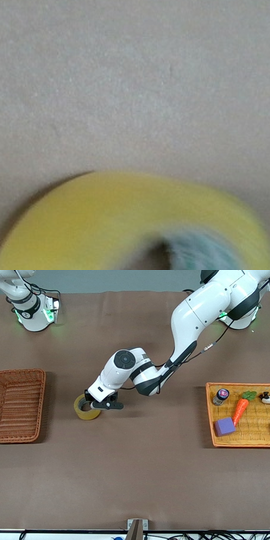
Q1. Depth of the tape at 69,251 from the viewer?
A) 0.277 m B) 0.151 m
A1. B) 0.151 m

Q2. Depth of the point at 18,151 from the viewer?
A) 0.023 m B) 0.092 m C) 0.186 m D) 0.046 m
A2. C) 0.186 m

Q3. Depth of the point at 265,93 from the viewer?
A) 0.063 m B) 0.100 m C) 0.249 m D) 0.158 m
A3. C) 0.249 m

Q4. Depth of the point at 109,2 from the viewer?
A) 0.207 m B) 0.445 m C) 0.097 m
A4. A) 0.207 m

